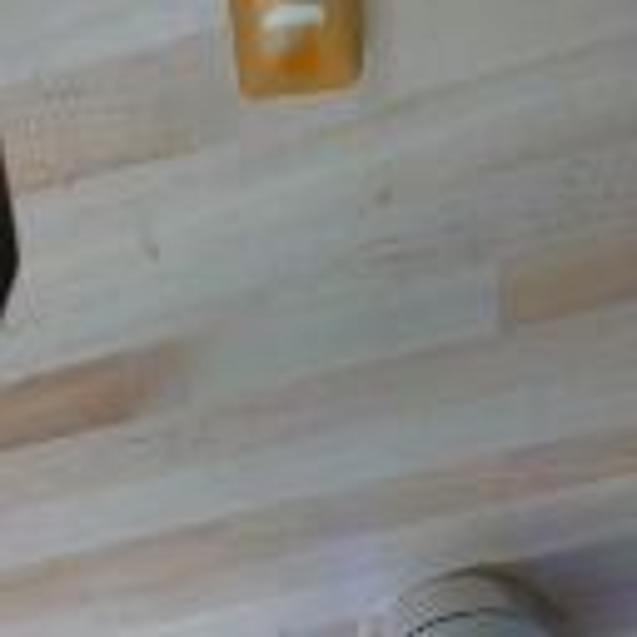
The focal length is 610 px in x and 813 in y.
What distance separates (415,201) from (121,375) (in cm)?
17.2

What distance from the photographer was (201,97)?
267 mm

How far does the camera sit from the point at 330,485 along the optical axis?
15.15 inches

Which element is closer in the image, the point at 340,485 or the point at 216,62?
the point at 216,62

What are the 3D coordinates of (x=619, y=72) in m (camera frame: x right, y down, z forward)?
(0.132, -0.080, 0.272)

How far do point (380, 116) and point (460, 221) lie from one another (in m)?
0.059

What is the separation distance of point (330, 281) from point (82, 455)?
16.9 cm

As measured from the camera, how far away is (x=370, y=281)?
31.6 centimetres

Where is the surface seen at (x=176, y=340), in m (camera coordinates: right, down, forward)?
(-0.076, 0.010, 0.328)

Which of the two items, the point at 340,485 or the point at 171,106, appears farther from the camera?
the point at 340,485

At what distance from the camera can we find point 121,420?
350 millimetres

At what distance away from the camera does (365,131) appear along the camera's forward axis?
0.914 ft

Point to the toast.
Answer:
(301,42)

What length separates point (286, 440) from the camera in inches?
14.37

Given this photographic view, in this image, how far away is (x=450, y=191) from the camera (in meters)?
0.294

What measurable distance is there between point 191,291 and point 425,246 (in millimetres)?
120

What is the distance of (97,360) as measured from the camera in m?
0.331
